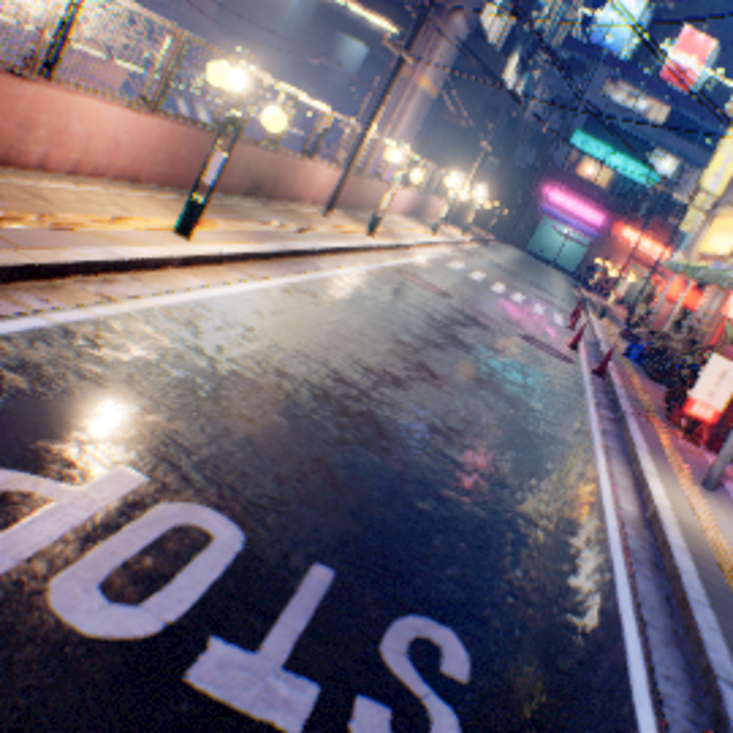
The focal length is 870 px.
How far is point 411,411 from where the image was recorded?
9.65m

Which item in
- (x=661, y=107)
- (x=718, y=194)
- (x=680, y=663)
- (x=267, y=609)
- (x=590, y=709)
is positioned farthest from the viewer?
(x=661, y=107)

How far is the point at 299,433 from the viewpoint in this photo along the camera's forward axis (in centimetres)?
754

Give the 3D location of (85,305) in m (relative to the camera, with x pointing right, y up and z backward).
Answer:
(-2.30, 0.53, -8.23)

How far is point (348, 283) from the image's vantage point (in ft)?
50.7

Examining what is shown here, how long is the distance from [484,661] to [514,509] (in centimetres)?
297

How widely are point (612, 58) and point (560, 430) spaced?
187ft

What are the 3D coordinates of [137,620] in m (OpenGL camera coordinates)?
(-0.99, -1.17, -4.34)

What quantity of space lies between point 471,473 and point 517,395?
484cm

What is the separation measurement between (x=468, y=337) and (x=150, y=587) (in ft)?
38.8

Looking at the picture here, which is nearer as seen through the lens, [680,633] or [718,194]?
[680,633]

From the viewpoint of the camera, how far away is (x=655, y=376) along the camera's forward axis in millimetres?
21991

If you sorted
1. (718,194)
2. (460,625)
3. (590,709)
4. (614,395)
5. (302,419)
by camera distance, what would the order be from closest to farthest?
1. (590,709)
2. (460,625)
3. (302,419)
4. (614,395)
5. (718,194)

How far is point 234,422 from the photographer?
715 cm

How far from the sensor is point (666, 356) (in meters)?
21.8

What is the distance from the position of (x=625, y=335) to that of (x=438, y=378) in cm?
2069

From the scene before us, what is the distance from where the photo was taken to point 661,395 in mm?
19933

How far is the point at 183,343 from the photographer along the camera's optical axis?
842 centimetres

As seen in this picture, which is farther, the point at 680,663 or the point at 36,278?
the point at 36,278

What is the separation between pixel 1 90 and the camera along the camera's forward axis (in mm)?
9836

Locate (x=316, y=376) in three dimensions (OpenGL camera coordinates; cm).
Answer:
(-42, -10, -931)

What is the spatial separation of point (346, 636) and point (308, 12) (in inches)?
1812

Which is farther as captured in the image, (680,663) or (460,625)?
(680,663)
